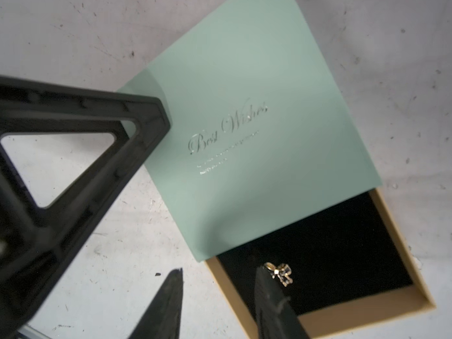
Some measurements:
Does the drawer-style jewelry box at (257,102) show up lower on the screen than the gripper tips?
No.
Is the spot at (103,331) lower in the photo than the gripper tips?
Yes.
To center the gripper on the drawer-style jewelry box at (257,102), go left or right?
Right, as far as I can tell.
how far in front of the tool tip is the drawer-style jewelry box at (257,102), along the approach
Looks like 3.2 cm.
